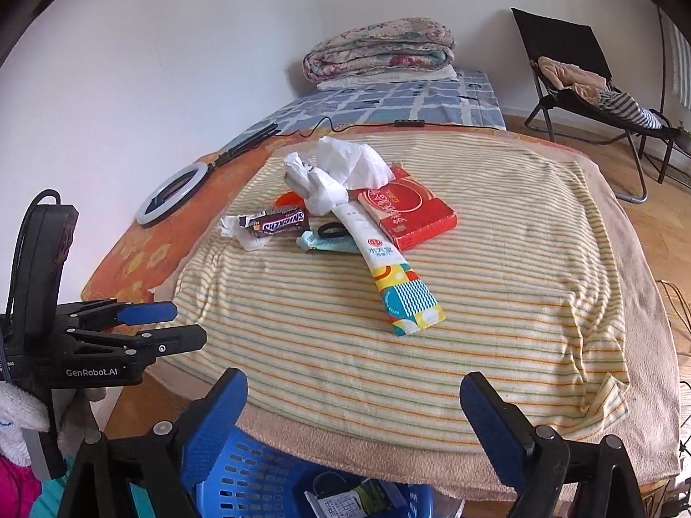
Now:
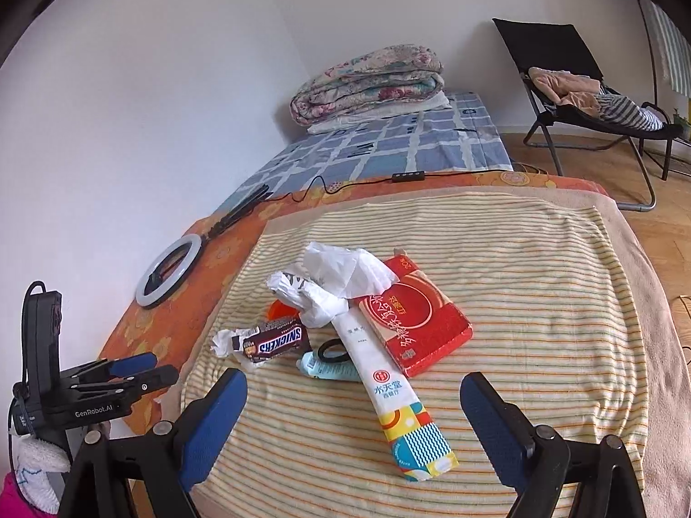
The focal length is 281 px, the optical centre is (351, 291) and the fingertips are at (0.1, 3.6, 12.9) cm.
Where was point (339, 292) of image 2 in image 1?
[342, 180]
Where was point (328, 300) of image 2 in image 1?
[333, 185]
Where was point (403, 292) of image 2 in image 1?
[397, 188]
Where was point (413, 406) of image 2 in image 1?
[402, 265]
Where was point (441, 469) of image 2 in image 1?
[428, 321]
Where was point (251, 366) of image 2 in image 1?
[253, 246]
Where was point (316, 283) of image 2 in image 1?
[324, 171]
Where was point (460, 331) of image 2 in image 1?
[446, 216]
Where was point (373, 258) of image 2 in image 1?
[375, 154]
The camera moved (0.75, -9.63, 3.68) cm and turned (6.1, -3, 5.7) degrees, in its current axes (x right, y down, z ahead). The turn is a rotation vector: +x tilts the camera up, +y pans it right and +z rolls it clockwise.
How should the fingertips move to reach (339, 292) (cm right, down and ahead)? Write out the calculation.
Same point in image 1: (342, 180)
Lens distortion: too large to triangulate
Depth by eye ≈ 28.4 cm
Right of the camera = (x − centre x) × depth / focal length = (339 − 351) × 28.4 / 281 = -1.2 cm
Down from the camera = (y − centre y) × depth / focal length = (292 − 291) × 28.4 / 281 = 0.1 cm
From the fingertips = (right, down, depth) − fingertips = (-1.2, 0.1, 28.4) − (0.1, 3.6, 12.9) = (-1.3, -3.5, 15.5) cm
Would the fingertips close on that exact spot? no
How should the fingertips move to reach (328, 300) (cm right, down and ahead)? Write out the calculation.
Same point in image 1: (333, 185)
Lens distortion: too large to triangulate
Depth by eye ≈ 28.0 cm
Right of the camera = (x − centre x) × depth / focal length = (328 − 351) × 28.0 / 281 = -2.3 cm
Down from the camera = (y − centre y) × depth / focal length = (300 − 291) × 28.0 / 281 = 0.9 cm
From the fingertips = (right, down, depth) − fingertips = (-2.3, 0.9, 28.0) − (0.1, 3.6, 12.9) = (-2.4, -2.7, 15.1) cm
Would the fingertips close on that exact spot? no
